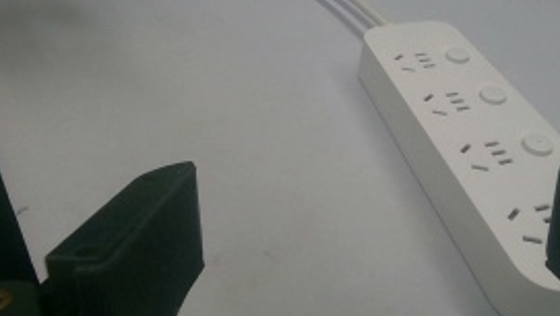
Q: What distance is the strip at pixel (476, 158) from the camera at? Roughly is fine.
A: 20 cm
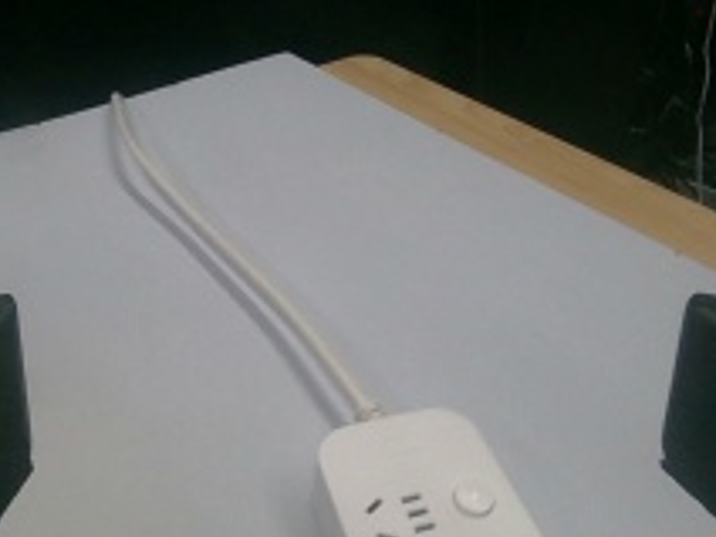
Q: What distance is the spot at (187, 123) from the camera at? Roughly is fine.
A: 56 cm
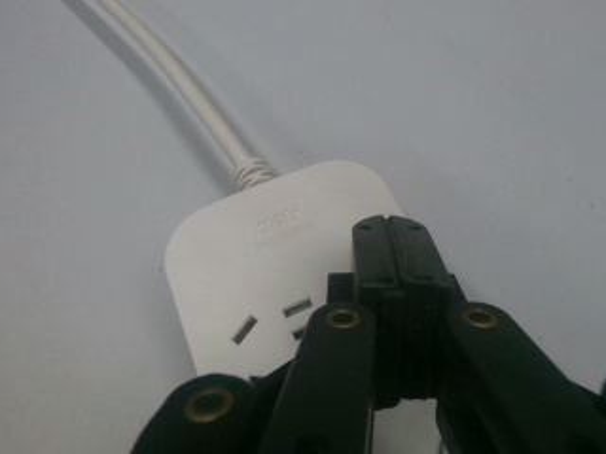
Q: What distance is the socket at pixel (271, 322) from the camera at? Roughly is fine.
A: 10 cm
